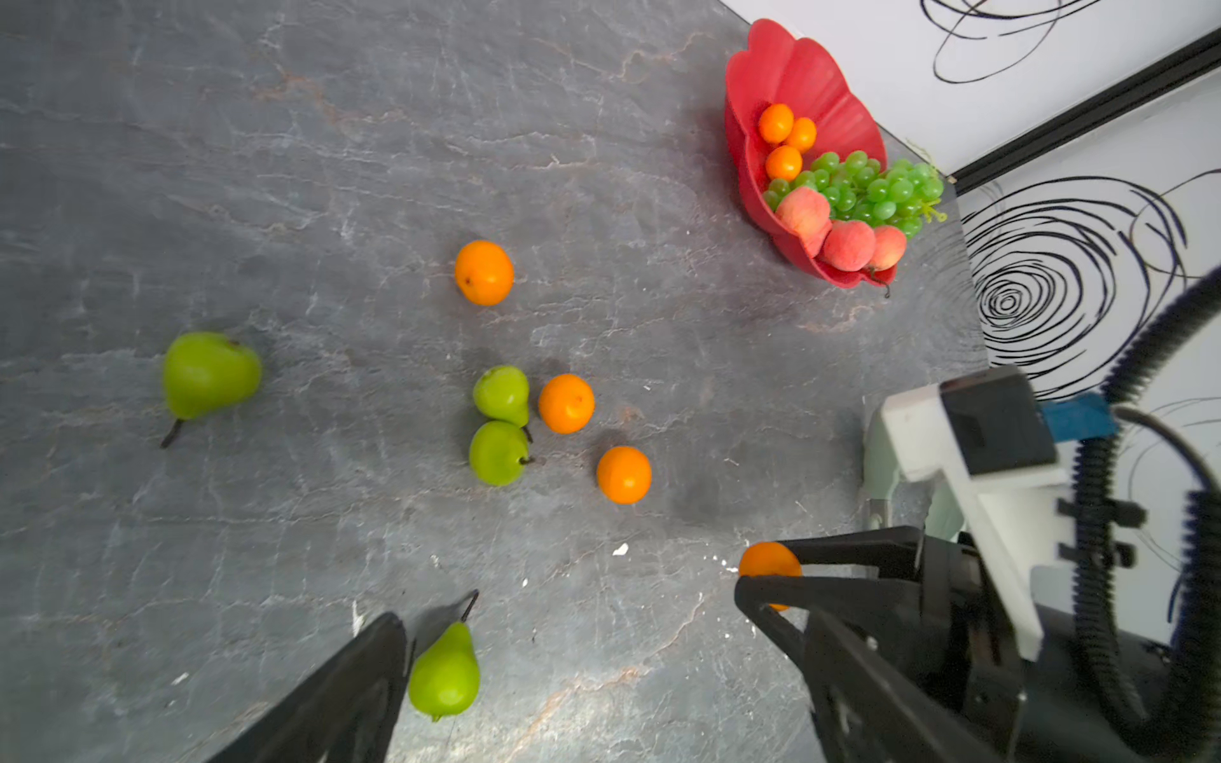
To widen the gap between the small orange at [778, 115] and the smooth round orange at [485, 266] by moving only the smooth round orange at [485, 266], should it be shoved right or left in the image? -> Left.
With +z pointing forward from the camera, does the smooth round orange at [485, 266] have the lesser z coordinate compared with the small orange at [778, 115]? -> Yes.
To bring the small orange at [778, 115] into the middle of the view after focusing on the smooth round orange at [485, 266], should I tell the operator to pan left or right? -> Right.
